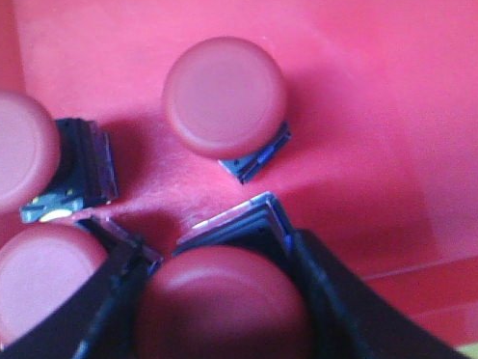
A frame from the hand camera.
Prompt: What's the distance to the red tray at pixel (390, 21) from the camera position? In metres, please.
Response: 0.22 m

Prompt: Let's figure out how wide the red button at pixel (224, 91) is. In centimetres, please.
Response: 4 cm

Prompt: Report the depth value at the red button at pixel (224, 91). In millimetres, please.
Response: 140 mm

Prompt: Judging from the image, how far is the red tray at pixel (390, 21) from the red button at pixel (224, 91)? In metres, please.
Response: 0.12 m

